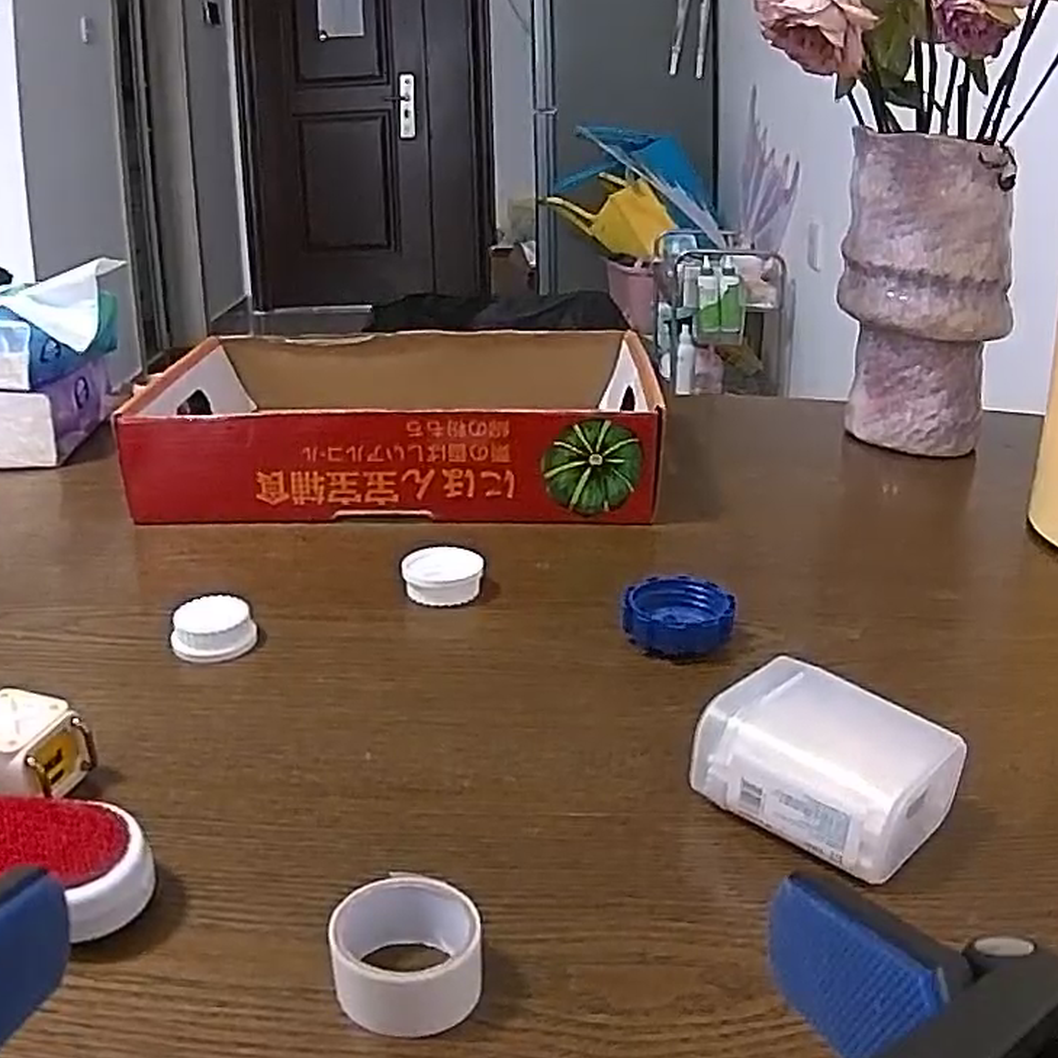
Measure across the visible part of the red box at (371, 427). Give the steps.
True size ≈ 32.9 cm
Endpoints: (115, 427), (661, 427)
Size in pixels = 661 − 115 = 546 px
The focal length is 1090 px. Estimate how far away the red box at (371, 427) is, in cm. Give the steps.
Depth = focal length × true size / size in pixels = 1090 × 32.9 / 546 = 65.7 cm
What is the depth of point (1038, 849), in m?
0.358
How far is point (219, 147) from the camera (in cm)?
454.0
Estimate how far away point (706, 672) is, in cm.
48.9
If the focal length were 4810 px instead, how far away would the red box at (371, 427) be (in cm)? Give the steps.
Depth = focal length × true size / size in pixels = 4810 × 32.9 / 546 = 289.8 cm
